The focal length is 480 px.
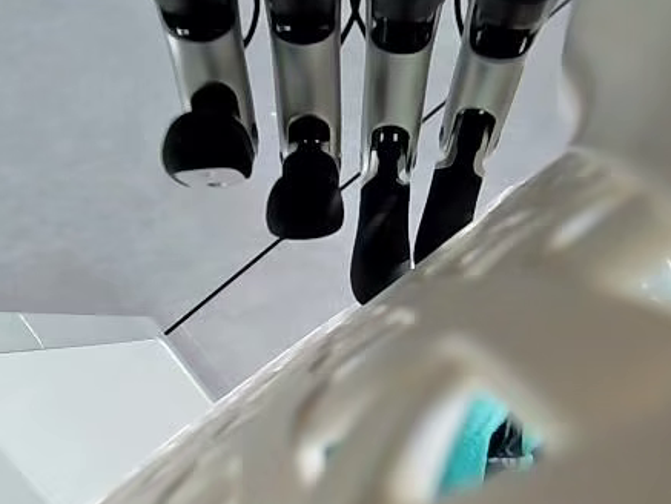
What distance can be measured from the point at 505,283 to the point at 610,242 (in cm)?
3.4

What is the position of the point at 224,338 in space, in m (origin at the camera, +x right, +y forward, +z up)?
(-0.143, 0.632, -0.114)

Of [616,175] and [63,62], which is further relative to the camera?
[63,62]

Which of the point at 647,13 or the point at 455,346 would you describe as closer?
the point at 647,13

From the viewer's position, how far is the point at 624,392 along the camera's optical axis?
4.73 inches

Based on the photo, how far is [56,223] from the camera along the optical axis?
643 millimetres

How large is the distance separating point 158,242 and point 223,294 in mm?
108

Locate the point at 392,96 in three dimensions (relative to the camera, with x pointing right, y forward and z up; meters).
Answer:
(0.017, 0.140, 0.045)

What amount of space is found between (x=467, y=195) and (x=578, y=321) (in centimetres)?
5.1

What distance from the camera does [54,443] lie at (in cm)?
28.2

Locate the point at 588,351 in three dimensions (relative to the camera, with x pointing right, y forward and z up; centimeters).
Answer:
(7.4, 13.3, -2.9)

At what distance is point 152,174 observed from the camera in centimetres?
66.1

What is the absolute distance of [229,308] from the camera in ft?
2.098

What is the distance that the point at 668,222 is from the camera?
12.5 centimetres

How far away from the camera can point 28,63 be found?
2.191ft

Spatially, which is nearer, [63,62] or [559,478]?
[559,478]

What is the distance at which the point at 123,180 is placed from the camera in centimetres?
66.0

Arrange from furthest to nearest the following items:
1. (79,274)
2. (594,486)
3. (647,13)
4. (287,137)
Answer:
(79,274) > (287,137) > (594,486) > (647,13)

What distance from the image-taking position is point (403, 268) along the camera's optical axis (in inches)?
6.33

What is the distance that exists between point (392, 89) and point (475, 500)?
0.115 metres

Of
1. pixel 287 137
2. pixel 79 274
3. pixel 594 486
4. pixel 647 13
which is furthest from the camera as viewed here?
pixel 79 274
